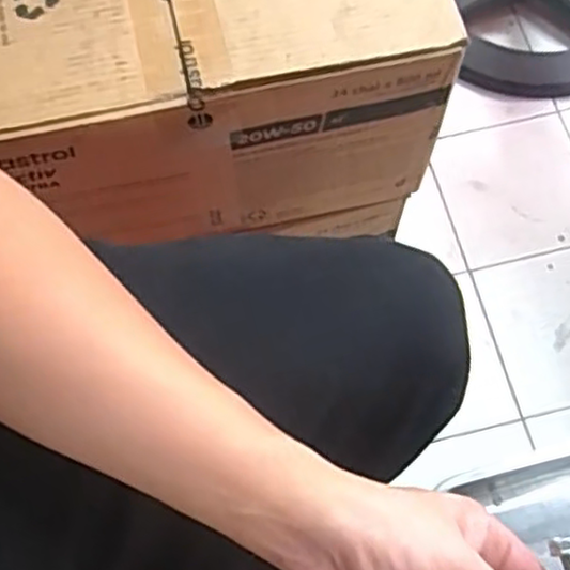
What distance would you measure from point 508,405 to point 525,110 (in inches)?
17.54

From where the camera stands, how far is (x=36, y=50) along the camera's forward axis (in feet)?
1.81

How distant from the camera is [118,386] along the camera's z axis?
0.30m

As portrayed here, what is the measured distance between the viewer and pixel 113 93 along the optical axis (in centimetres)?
53.2

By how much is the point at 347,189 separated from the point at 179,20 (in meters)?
0.23

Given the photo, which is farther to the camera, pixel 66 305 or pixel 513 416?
pixel 513 416

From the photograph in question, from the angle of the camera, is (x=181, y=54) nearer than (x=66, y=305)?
No

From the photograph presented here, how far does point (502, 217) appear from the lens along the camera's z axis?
1.03 m

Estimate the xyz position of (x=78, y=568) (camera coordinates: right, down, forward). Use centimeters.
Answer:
(-10.3, 14.1, 37.3)

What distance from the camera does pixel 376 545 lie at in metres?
0.31

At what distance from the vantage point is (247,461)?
0.32 meters

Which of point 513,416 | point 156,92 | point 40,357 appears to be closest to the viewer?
point 40,357

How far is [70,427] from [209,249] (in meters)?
0.14

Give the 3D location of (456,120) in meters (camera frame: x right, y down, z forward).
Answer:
(0.241, -0.232, 1.077)

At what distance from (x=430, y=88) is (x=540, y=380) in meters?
0.50

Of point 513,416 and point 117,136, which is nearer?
point 117,136

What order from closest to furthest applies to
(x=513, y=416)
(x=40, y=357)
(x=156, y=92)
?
(x=40, y=357) < (x=156, y=92) < (x=513, y=416)

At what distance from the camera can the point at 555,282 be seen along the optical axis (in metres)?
1.00

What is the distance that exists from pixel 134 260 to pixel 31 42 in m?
0.23

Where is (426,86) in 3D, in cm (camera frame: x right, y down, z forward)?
(10.7, -15.0, 57.7)

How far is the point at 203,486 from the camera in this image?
31.9 cm

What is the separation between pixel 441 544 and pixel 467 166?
812 millimetres

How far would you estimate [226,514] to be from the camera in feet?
1.06
